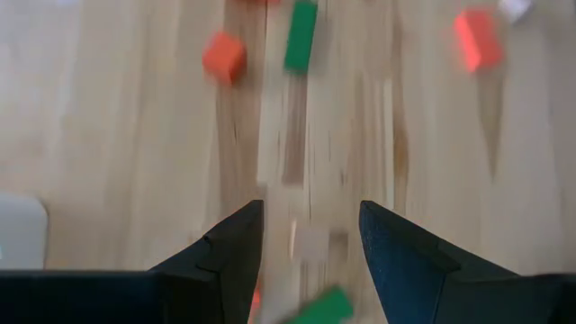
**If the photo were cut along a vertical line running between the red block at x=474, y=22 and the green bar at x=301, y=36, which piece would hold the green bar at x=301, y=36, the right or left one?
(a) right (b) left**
b

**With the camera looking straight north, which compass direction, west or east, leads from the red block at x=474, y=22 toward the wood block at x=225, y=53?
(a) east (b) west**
b

